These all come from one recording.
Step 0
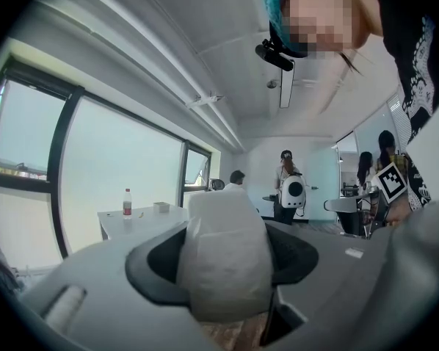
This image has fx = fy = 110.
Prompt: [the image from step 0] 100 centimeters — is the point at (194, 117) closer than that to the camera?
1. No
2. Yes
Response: 1.

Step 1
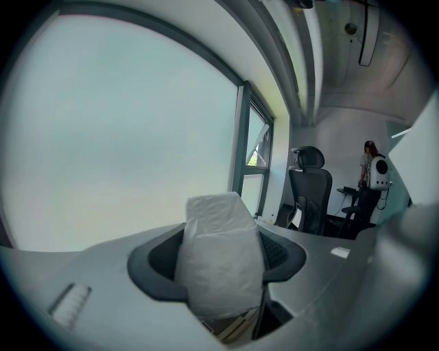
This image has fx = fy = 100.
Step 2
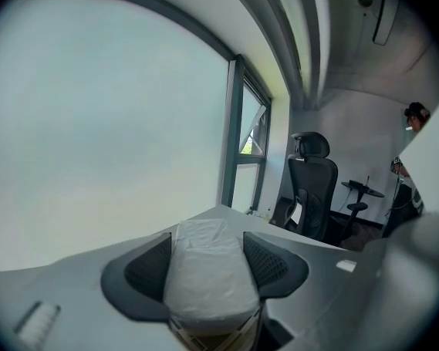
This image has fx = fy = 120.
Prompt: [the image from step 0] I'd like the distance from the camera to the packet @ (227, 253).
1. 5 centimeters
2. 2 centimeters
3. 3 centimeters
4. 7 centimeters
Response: 4.

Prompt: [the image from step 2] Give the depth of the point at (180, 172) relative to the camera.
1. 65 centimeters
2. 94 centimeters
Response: 1.

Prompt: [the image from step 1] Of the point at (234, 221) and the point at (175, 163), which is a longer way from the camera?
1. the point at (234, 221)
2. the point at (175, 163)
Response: 2.

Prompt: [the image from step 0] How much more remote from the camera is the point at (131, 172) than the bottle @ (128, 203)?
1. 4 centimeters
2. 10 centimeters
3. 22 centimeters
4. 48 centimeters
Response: 4.

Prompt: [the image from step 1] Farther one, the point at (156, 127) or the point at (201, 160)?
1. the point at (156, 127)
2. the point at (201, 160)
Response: 2.

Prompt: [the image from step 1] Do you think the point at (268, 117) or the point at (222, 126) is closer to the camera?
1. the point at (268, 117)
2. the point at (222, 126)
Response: 2.

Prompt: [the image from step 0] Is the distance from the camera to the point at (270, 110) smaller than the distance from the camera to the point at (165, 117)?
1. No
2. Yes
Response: 1.

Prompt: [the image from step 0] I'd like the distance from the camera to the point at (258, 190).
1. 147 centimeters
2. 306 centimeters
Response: 2.

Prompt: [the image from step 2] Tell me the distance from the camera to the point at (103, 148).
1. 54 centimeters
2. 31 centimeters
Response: 2.

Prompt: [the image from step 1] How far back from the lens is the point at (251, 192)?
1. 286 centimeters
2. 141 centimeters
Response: 2.

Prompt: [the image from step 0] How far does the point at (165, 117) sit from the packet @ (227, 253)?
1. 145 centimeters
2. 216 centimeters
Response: 1.

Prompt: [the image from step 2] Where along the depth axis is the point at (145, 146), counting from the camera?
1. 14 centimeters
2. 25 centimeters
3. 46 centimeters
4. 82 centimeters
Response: 3.

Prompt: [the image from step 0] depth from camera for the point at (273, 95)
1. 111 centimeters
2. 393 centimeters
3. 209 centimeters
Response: 3.

